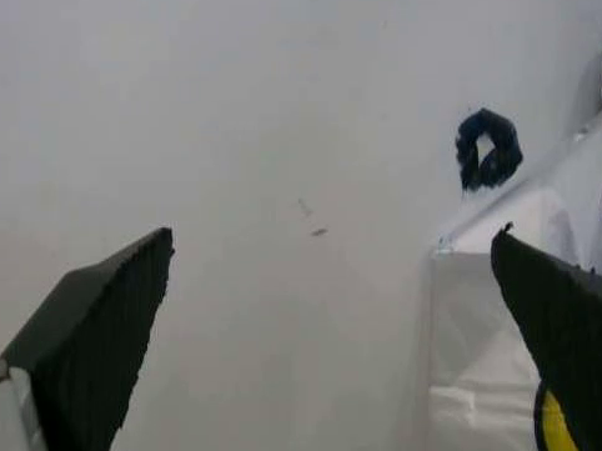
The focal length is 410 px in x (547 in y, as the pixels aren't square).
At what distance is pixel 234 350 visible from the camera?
1.081 feet

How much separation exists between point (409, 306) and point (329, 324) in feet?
0.236

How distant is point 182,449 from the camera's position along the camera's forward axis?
0.330m

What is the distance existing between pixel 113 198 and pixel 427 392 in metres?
0.285

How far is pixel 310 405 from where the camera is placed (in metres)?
0.344

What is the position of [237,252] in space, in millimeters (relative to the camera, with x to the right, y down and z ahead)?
(-50, 17, 323)

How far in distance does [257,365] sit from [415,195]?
6.73 inches

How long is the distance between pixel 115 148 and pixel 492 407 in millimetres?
328

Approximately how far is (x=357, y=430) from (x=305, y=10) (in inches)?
10.56

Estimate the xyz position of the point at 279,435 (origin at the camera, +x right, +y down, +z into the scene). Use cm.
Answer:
(-1.8, 13.7, 34.2)

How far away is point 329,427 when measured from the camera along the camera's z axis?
1.145 feet

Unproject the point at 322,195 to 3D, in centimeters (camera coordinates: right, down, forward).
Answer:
(1.9, -1.8, 33.0)

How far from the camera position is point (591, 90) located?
361 mm

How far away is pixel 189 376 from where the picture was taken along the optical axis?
32.6cm

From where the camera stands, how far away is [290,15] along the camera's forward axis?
31.3 centimetres

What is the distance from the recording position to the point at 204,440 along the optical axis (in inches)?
13.10

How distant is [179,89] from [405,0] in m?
0.186

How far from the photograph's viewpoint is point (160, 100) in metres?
0.303
